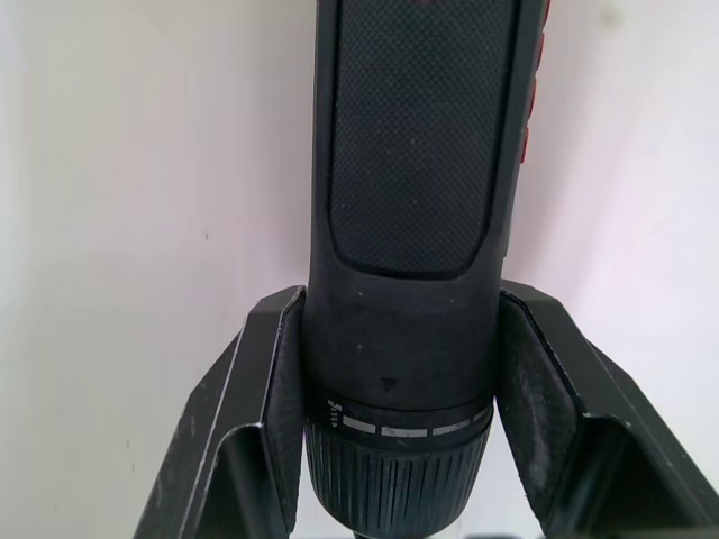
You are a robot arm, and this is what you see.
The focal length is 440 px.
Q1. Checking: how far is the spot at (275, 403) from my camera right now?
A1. Somewhere near 6.3 cm.

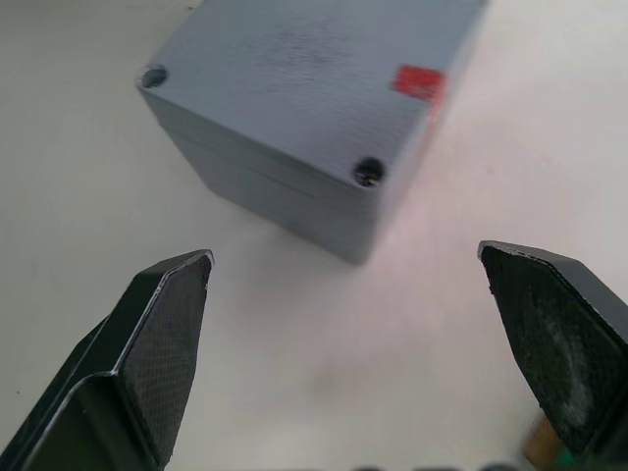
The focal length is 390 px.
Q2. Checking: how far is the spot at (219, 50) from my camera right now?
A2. Somewhere near 10.7 cm.

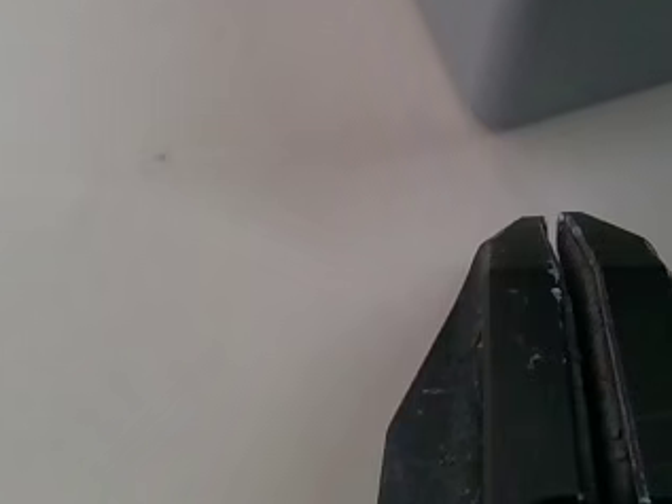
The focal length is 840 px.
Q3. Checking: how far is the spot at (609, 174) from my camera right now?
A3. Somewhere near 10.9 cm.

